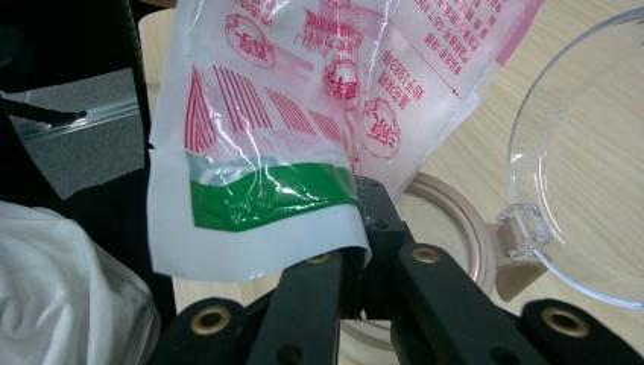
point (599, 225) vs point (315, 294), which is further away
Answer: point (599, 225)
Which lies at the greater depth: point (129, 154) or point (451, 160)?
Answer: I think point (129, 154).
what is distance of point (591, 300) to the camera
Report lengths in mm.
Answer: Depth: 210 millimeters.
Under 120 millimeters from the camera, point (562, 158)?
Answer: no
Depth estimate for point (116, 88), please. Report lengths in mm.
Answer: I'd estimate 1322 millimeters.
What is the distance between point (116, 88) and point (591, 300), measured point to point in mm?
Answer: Somewhere around 1563 millimeters.
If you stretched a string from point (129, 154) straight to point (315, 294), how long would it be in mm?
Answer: I get 1258 millimeters.
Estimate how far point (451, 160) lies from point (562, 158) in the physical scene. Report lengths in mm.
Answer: Roughly 92 millimeters in a straight line.
